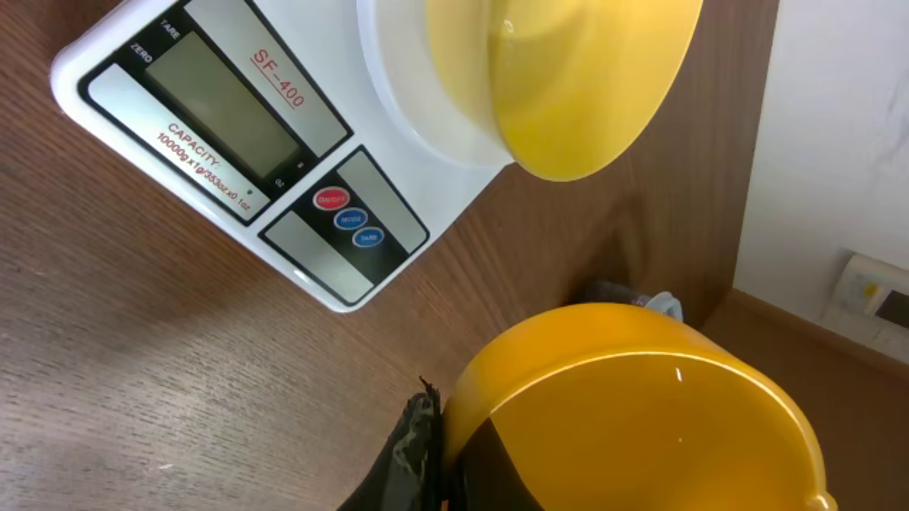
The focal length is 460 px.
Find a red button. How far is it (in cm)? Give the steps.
Position in the image: (333, 198)
Edges: (314, 198), (350, 198)
Size in the image = 350 - 314 = 36 px
Real size ≈ 1.5 cm
Distance = focal length · real size / size in the image = 460 · 1.5 / 36 = 19.2 cm
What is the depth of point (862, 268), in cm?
61.8
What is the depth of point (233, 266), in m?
0.199
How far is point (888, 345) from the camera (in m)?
0.700
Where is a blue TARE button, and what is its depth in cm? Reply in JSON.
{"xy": [371, 234], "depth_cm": 21.5}
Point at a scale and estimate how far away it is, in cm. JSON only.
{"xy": [247, 97], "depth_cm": 15.4}
